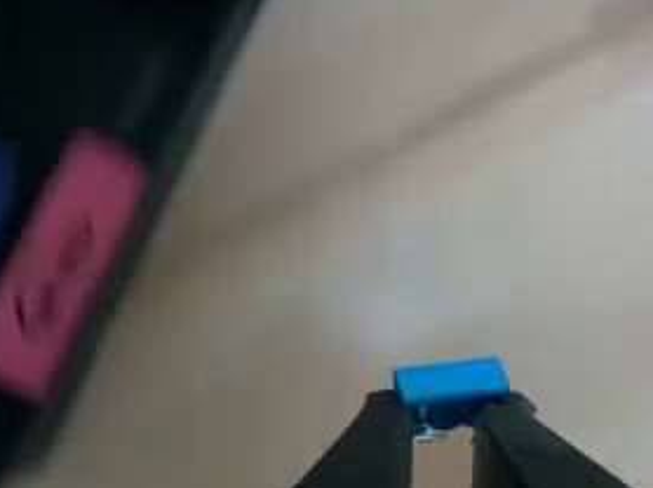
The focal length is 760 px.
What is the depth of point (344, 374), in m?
0.17
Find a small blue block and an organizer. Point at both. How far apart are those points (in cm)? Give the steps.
Small blue block: at (449, 383), depth ≈ 10.5 cm
Organizer: at (130, 99), depth ≈ 15.6 cm
Gap in the image plane ≈ 8.0 cm
Depth gap = 15.6 - 10.5 = 5.1 cm
Distance = sqrt(gap in the image plane^2 + depth gap^2) = sqrt(8.0^2 + 5.1^2) = 9.5 cm
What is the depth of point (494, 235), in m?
0.17
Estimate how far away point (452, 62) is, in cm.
17.1
